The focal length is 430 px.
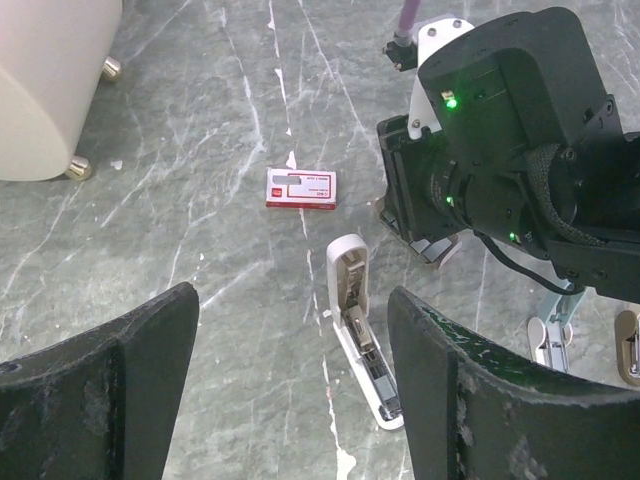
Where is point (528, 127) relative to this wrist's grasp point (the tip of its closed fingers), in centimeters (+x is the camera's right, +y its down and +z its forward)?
(10.6, -7.0, 5.2)

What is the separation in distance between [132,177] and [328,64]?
258 millimetres

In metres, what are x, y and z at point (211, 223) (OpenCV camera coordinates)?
(-0.106, -0.016, 0.420)

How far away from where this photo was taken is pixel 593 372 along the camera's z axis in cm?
39.9

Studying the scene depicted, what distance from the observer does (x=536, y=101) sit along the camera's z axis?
0.190 meters

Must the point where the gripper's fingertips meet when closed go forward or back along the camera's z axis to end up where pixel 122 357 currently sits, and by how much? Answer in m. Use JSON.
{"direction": "back", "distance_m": 0.062}

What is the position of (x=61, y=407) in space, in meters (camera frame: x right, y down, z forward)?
(-0.040, 0.026, 0.066)

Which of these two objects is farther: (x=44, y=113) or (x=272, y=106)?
(x=272, y=106)

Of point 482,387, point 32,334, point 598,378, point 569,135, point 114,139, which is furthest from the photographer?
point 114,139

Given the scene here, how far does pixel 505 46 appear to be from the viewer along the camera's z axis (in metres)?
0.186

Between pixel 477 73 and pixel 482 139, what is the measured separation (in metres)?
0.032

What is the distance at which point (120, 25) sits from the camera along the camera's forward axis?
0.502m

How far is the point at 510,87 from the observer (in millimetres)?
195

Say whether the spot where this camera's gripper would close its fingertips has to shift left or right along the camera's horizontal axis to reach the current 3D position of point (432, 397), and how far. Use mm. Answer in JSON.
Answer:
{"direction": "right", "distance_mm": 35}

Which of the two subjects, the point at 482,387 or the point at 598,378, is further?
the point at 598,378

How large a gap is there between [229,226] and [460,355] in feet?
1.166

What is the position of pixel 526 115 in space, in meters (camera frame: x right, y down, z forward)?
(0.094, -0.057, 0.198)

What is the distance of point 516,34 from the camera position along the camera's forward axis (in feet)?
0.626

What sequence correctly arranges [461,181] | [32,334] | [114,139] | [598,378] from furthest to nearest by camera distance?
[114,139]
[598,378]
[32,334]
[461,181]

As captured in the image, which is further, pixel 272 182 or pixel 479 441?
pixel 272 182

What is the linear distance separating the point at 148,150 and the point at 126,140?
27 millimetres

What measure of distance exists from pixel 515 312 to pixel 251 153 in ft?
1.006

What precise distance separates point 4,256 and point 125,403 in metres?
0.392

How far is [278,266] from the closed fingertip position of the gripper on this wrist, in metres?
0.263

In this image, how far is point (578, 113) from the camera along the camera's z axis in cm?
19.4

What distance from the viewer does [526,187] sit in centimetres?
21.6

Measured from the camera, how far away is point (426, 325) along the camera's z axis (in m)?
0.104
